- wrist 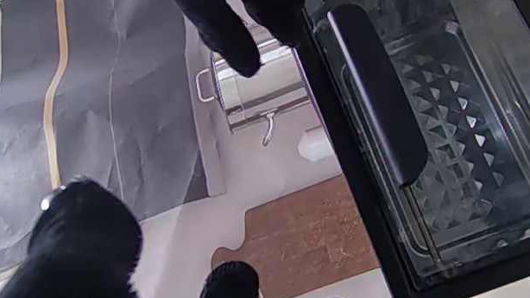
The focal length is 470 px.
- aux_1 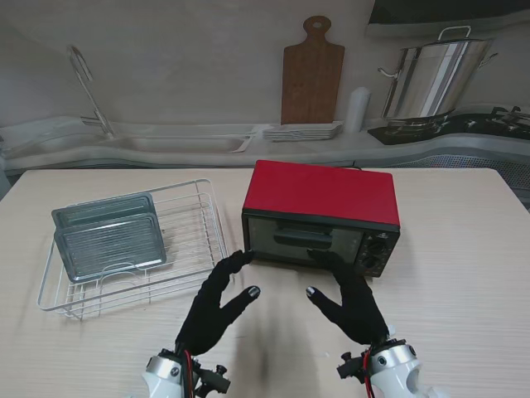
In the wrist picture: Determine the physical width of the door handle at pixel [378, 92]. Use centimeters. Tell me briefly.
It's about 3cm across.
